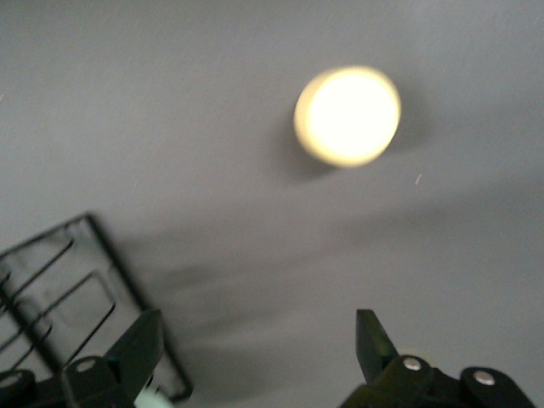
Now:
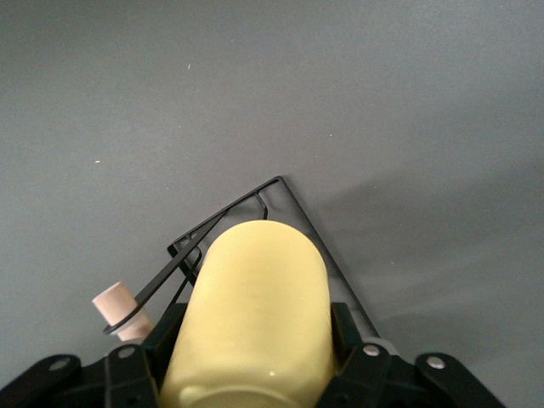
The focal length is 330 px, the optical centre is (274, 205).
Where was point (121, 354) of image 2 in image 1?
on the gripper
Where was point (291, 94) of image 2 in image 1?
[97, 139]
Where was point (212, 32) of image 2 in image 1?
[20, 69]
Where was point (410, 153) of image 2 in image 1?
[207, 207]
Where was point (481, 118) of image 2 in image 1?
[268, 185]
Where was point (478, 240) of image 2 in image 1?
[266, 289]
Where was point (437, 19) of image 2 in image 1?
[229, 92]
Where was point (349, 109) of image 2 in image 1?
[151, 160]
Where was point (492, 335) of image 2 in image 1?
[279, 371]
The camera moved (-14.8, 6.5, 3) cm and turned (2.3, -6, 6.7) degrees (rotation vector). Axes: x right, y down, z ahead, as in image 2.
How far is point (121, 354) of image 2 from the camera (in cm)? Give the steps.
Same point in image 1: it moves with the camera, so can't triangulate
Estimated depth ≈ 11.0 cm
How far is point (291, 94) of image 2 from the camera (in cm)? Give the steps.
Same point in image 1: (97, 139)
Lens distortion: small
With the camera's turn undone = (97, 139) rotated by (-2.3, 6, -6.7) degrees = (135, 173)
Parallax in x = 135 - 291 = -156 px
Pixels from centre = 135 - 274 = -139 px
Depth = (focal length * move right - pixels from centre * move ahead) / parallax = (330 * (-14.8) - (-139) * 3) / (-156) = (-4884 - (-417)) / (-156) = -4467 / (-156) = 28.6 cm
